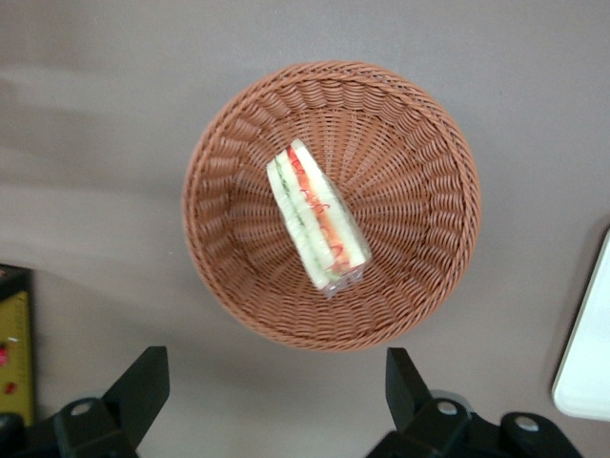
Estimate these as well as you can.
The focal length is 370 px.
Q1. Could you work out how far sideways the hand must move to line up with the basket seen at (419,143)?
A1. right by 0.13 meters

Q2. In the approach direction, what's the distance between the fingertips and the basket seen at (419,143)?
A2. 0.22 meters

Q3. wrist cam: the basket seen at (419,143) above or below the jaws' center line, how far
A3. up by 0.11 meters

